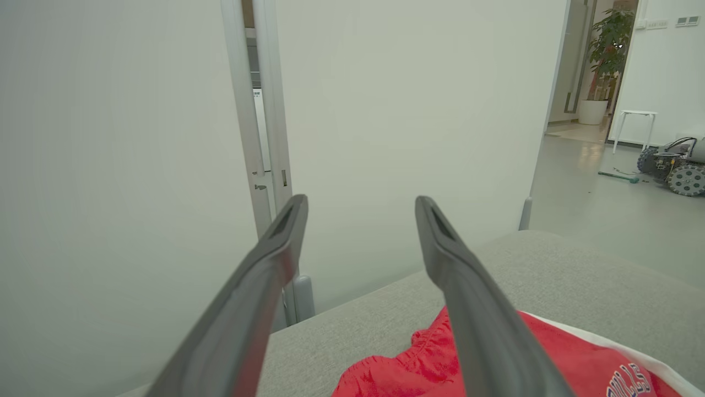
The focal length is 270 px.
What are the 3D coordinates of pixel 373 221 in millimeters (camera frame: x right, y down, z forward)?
(54, 84, 688)

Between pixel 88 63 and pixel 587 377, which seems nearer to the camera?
pixel 587 377

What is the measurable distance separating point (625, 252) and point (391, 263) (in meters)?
1.227

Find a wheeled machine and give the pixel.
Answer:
(681, 166)

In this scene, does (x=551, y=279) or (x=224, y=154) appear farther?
(x=224, y=154)

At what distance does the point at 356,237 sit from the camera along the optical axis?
2.218 feet

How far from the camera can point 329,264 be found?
66.1 cm

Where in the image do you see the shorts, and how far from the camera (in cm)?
[396, 369], 23.6 cm

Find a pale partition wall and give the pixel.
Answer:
(413,110)

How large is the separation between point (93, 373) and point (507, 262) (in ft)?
2.594

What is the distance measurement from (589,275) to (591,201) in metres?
1.757

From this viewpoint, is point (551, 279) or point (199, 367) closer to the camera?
point (199, 367)

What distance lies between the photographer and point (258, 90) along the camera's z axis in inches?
18.97

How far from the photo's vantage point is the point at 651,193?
5.802 ft

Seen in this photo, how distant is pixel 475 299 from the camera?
66 millimetres

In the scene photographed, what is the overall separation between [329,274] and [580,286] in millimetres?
493

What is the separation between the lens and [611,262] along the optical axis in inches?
17.90

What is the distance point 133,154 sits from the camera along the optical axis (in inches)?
16.45

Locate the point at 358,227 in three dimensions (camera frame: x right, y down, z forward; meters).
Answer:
(0.016, 0.097, 0.670)

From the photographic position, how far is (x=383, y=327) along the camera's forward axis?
331 mm
